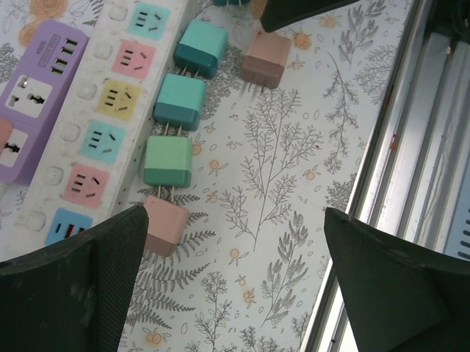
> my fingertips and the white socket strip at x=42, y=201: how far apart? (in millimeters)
Approximately 197 millimeters
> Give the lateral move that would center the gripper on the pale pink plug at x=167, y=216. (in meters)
Left by 0.060 meters
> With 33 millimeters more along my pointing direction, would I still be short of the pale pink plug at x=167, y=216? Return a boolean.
True
